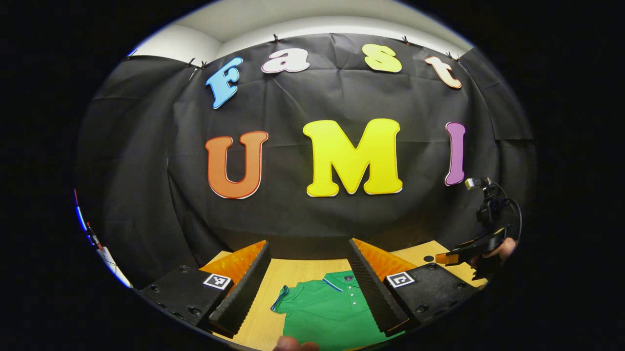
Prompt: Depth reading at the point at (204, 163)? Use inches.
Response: 21.6

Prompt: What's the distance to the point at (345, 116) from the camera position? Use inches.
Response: 19.3

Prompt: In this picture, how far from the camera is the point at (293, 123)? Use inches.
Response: 20.0

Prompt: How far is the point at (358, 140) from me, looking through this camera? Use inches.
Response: 19.3

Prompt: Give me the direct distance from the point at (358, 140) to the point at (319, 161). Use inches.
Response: 6.2

